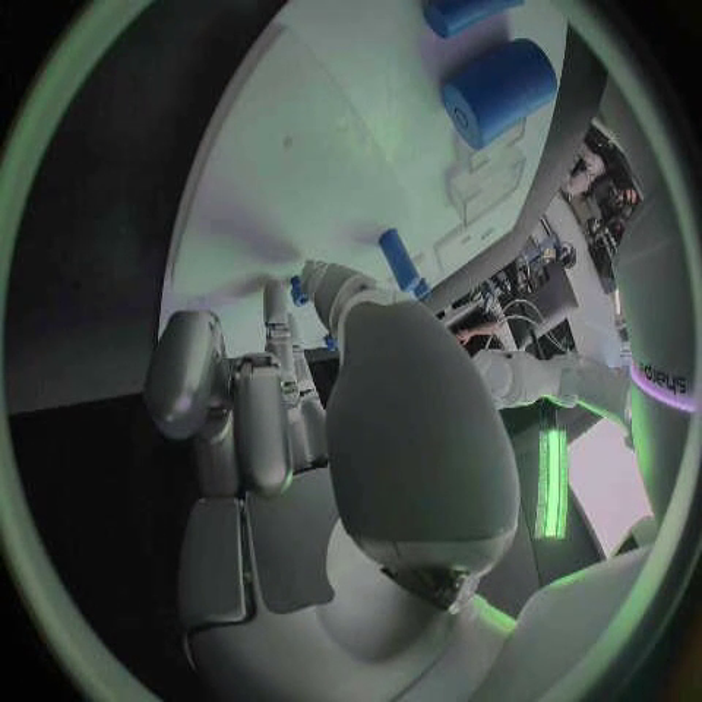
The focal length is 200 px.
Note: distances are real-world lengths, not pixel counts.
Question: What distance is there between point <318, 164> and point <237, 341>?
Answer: 0.166 meters

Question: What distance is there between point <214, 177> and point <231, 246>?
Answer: 0.039 meters

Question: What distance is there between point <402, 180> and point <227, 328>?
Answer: 0.175 meters

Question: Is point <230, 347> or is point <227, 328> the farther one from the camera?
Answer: point <230, 347>

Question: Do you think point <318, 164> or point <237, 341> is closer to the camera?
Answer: point <318, 164>

